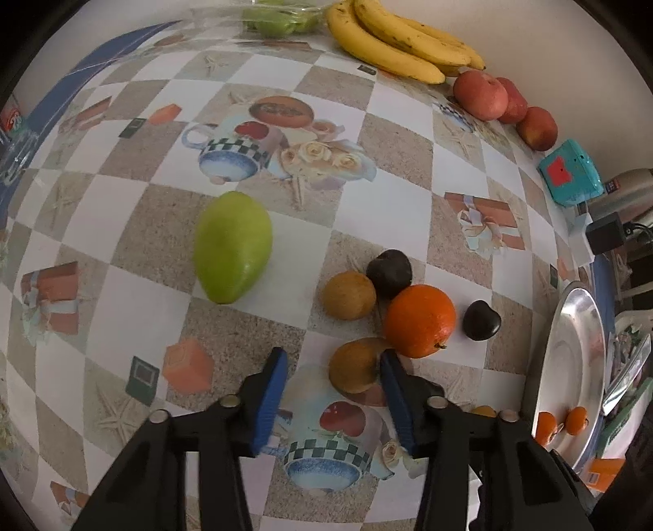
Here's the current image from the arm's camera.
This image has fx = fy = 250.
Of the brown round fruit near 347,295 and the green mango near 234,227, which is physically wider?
the green mango
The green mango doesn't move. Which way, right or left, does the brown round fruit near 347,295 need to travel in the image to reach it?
left
